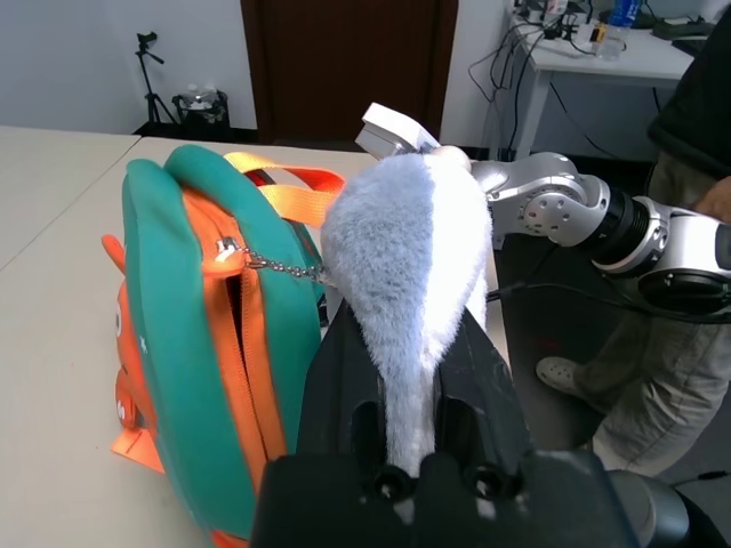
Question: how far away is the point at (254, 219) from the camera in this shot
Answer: 17.3 cm

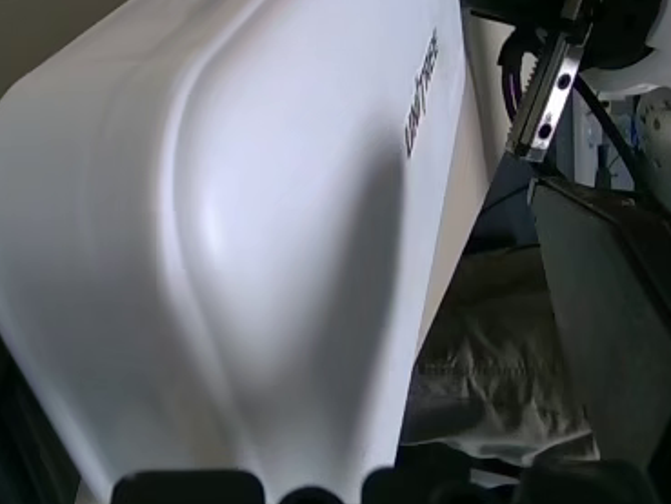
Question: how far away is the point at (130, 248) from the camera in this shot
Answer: 6.8 cm

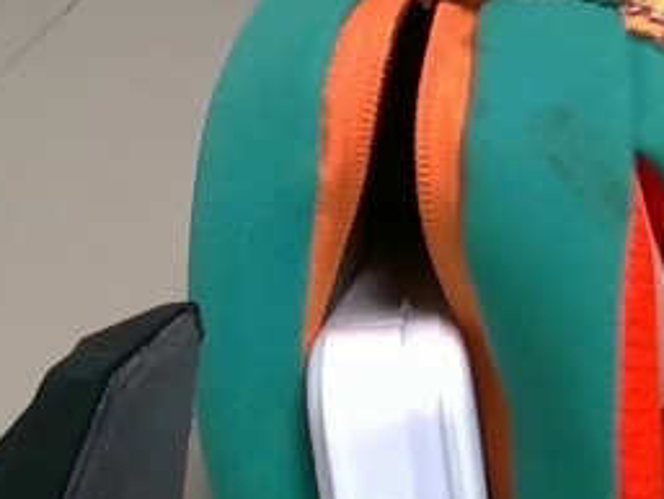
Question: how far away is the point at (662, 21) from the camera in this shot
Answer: 18.2 cm

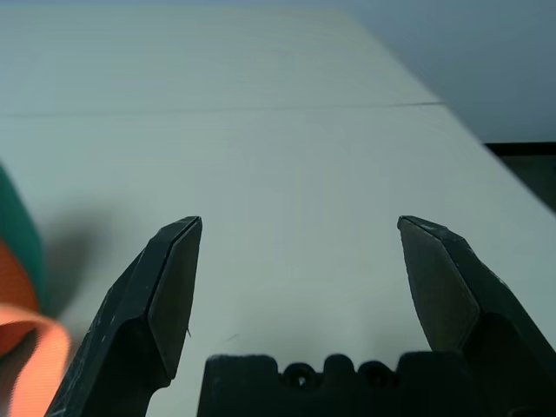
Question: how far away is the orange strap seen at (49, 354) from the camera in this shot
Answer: 19.0 cm

